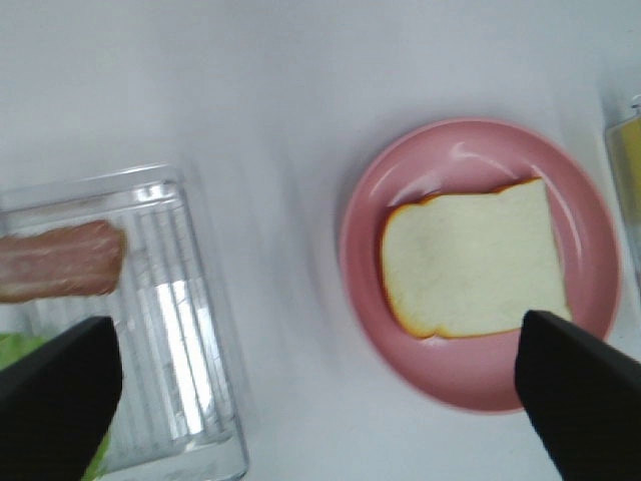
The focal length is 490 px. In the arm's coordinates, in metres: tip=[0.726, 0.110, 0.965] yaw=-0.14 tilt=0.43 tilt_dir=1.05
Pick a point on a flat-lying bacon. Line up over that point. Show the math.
Flat-lying bacon: pixel (65, 261)
Where the gripper would land: (256, 272)
Error right in the picture ~ -0.124 m
Error up in the picture ~ 0.009 m
Picture right, in the arm's axes = (cos(yaw), sin(yaw)) = (cos(-0.14), sin(-0.14)) = (0.990, -0.140)
Picture up, in the arm's axes = (-sin(yaw), cos(yaw)) = (0.140, 0.990)
Move = error right * picture right + error up * picture up = -0.124 * (0.990, -0.140) + 0.009 * (0.140, 0.990) = (-0.121, 0.026) m
Goal = tip + move = (0.726, 0.110) + (-0.121, 0.026) = (0.605, 0.136) m
Length of the move = sqrt((-0.121)**2 + 0.026**2) = 0.124 m
Lined up before moving (within 0.02 m)? 0.124 >= 0.02, so no
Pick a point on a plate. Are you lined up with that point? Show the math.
Plate: pixel (462, 155)
Where the gripper would land: (256, 272)
Error right in the picture ~ 0.151 m
Error up in the picture ~ 0.089 m
Picture right, in the arm's axes = (cos(yaw), sin(yaw)) = (cos(-0.14), sin(-0.14)) = (0.990, -0.140)
Picture up, in the arm's axes = (-sin(yaw), cos(yaw)) = (0.140, 0.990)
Move = error right * picture right + error up * picture up = 0.151 * (0.990, -0.140) + 0.089 * (0.140, 0.990) = (0.162, 0.067) m
Goal = tip + move = (0.726, 0.110) + (0.162, 0.067) = (0.888, 0.177) m
Length of the move = sqrt(0.162**2 + 0.067**2) = 0.175 m
Lined up (within 0.02 m)? 0.175 >= 0.02, so no
